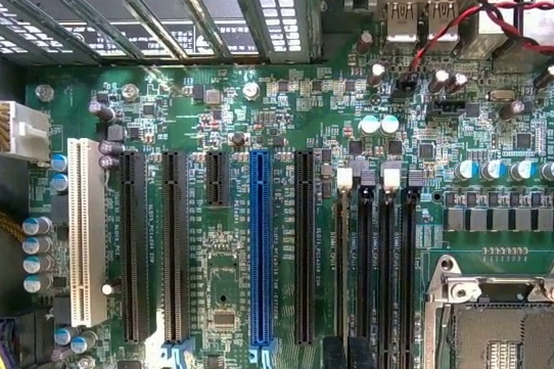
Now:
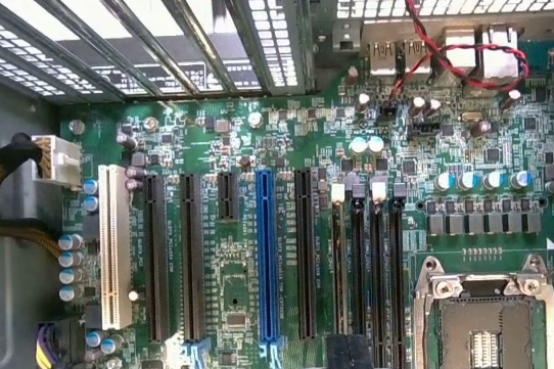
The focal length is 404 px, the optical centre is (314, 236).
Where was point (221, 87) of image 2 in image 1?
[212, 51]
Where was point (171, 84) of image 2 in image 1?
[154, 46]
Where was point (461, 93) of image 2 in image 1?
[490, 67]
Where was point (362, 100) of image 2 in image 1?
[376, 72]
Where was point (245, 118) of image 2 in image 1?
[240, 88]
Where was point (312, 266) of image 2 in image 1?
[311, 261]
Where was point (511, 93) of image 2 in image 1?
[551, 69]
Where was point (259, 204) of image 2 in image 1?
[253, 189]
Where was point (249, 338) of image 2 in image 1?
[239, 340]
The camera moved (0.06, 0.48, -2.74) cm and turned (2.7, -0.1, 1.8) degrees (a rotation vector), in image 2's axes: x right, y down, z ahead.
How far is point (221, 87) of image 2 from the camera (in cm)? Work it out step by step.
Match in image 1: (212, 51)
Lens distortion: small
With the camera's turn undone = (212, 51) rotated by (-2.7, 0.1, -1.8) degrees = (209, 77)
Parallax in x = 209 - 221 = -12 px
Pixels from centre = 209 - 314 = -105 px
Depth = (focal length * move right - pixels from centre * move ahead) / parallax = (404 * 0.06 - (-105) * (-2.74)) / (-12) = (24.24 - 287.7) / (-12) = -263.46 / (-12) = 22.0 cm
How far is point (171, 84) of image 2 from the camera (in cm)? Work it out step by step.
Match in image 1: (154, 46)
Lens distortion: small
With the camera's turn undone = (154, 46) rotated by (-2.7, 0.1, -1.8) degrees = (153, 74)
Parallax in x = 153 - 171 = -18 px
Pixels from centre = 153 - 314 = -161 px
Depth = (focal length * move right - pixels from centre * move ahead) / parallax = (404 * 0.06 - (-161) * (-2.74)) / (-18) = (24.24 - 441.14) / (-18) = -416.9 / (-18) = 23.2 cm
